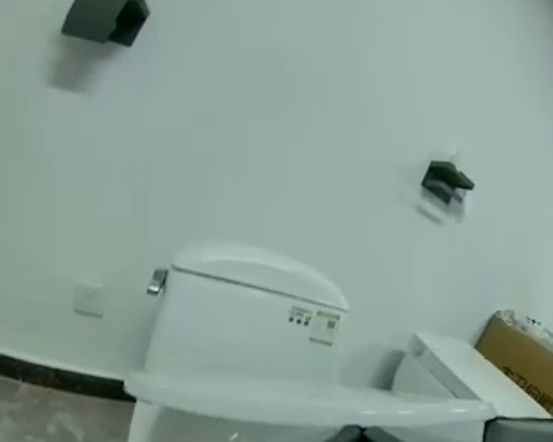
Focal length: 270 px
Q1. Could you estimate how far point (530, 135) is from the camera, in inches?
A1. 38.7 inches or so.

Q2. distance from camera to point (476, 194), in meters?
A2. It's roughly 0.964 meters from the lens.

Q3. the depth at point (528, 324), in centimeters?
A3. About 103.9 centimeters from the camera.

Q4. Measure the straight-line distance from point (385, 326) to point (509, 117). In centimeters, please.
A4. About 110.2 centimeters, straight-line.

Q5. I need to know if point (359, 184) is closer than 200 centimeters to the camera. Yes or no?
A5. Yes

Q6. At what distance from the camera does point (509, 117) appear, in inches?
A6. Roughly 37.0 inches.

